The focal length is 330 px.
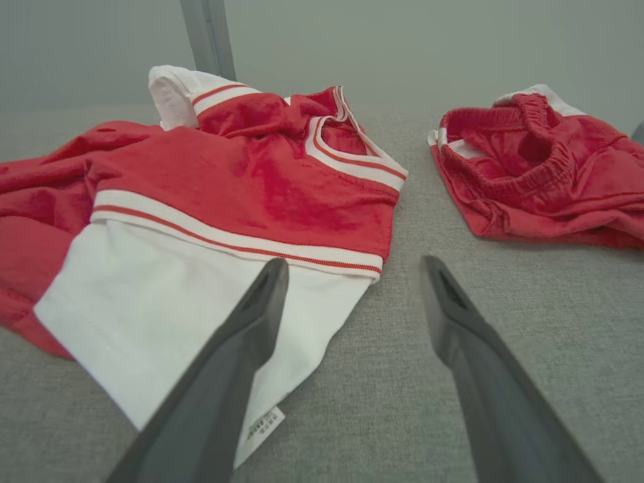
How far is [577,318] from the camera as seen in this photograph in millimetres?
176

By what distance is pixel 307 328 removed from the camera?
16.6cm

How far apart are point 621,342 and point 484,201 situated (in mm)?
114

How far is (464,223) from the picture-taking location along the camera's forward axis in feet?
0.75

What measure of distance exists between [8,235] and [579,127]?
0.39 m

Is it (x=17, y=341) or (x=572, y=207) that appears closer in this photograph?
(x=17, y=341)

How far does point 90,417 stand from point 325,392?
102 mm

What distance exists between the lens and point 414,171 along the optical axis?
0.27 metres

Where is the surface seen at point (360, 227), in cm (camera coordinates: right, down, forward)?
(2.5, -0.9, 20.7)

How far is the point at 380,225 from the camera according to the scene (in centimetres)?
20.8

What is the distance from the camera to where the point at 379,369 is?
0.16 metres

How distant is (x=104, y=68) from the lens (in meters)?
0.60

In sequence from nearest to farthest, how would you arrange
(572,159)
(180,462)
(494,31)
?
(180,462) → (572,159) → (494,31)

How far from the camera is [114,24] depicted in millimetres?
554

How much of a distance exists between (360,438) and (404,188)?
6.96 inches

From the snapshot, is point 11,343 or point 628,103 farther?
point 628,103

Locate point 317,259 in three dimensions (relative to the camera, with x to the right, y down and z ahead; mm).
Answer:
(-2, 10, 183)
